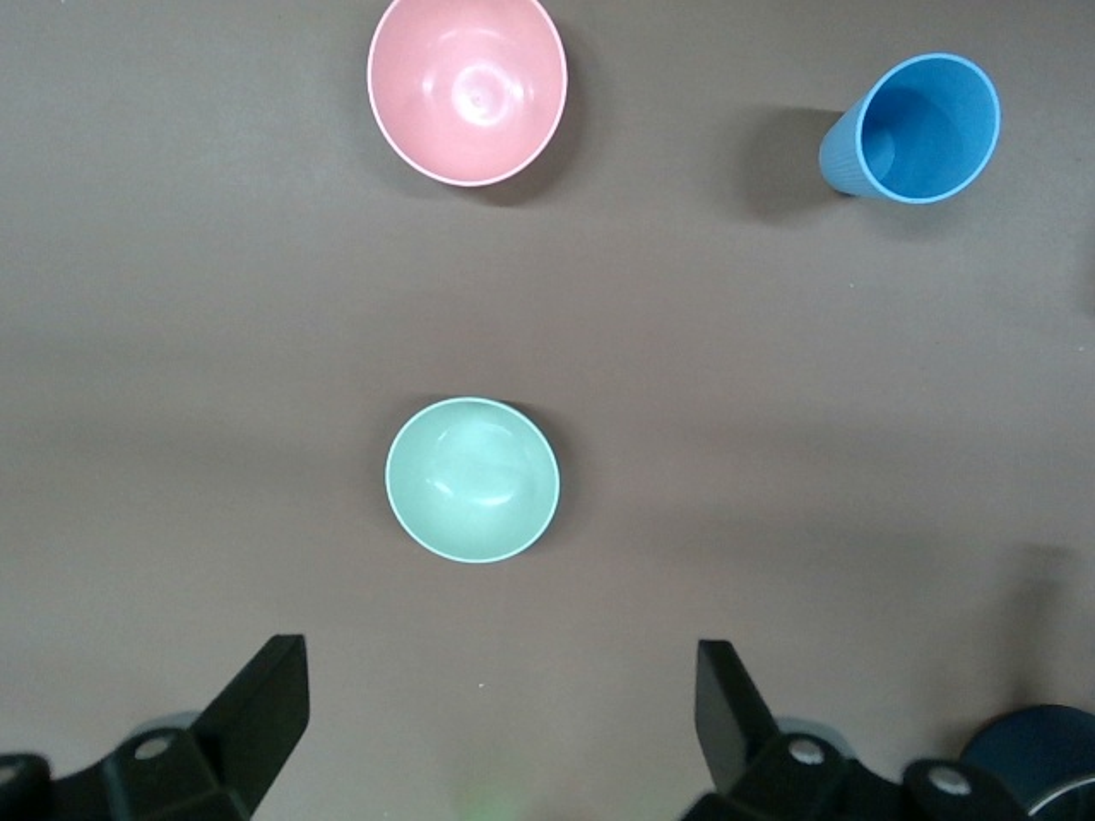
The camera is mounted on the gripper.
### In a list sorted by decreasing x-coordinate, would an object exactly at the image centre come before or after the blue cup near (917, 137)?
After.

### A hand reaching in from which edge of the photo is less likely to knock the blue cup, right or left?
Left.

